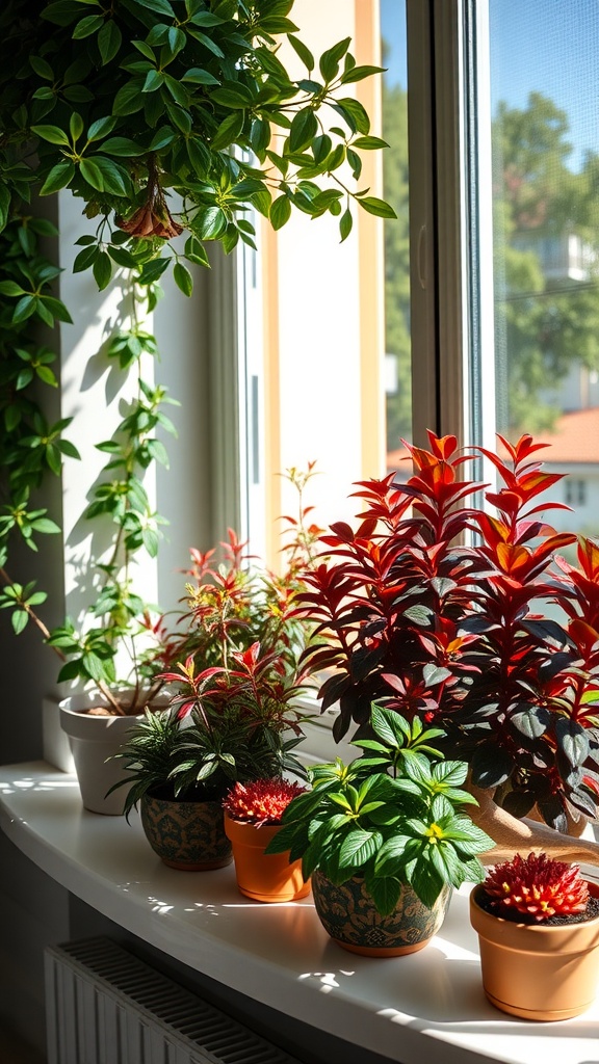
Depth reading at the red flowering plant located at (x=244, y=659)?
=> 5.9 ft
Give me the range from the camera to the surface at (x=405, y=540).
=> 5.3 ft
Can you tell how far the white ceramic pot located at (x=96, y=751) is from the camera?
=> 6.7 ft
